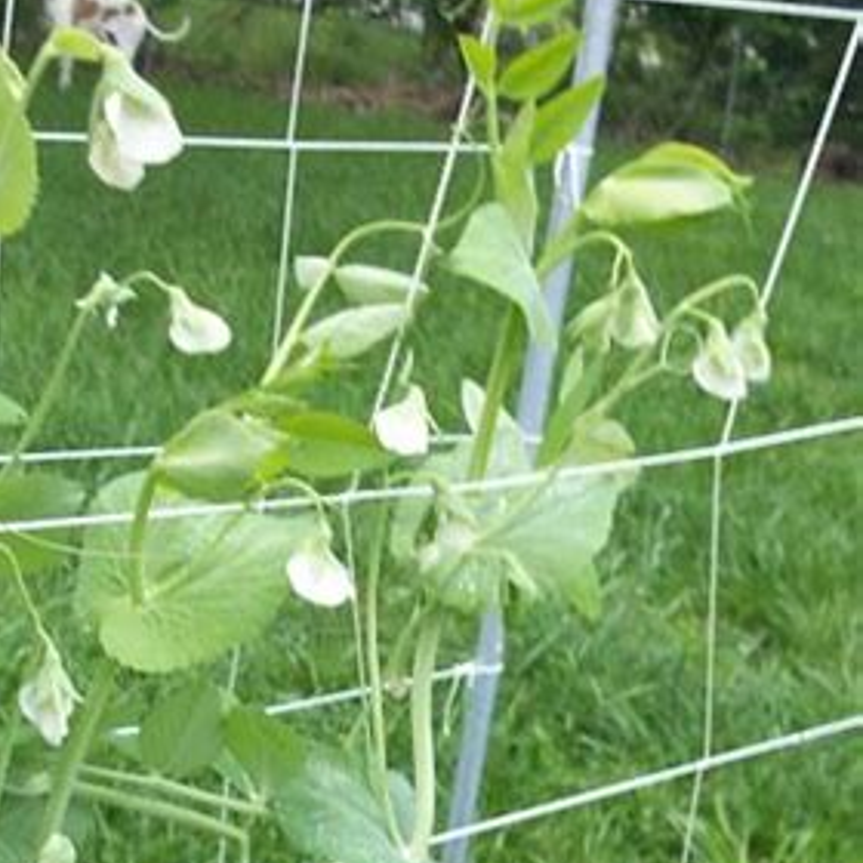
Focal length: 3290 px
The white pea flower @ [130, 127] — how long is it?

approximately 3.8 cm

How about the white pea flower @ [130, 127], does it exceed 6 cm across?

no

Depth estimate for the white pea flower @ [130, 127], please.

approximately 95.3 cm

